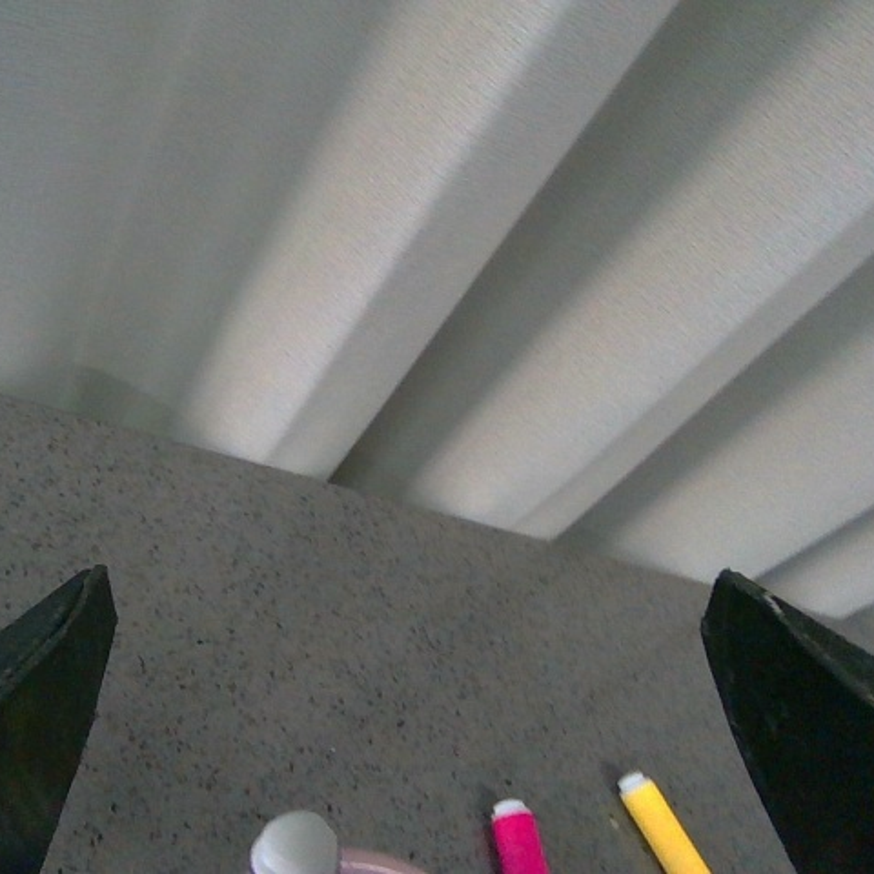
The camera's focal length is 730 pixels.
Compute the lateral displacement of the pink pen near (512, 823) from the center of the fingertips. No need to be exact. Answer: From here, 0.06 m right.
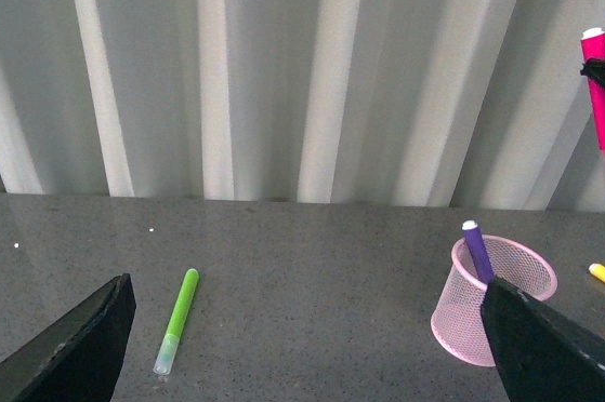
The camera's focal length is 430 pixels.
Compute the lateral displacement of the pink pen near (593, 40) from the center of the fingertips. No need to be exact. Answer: From here, 0.22 m right.
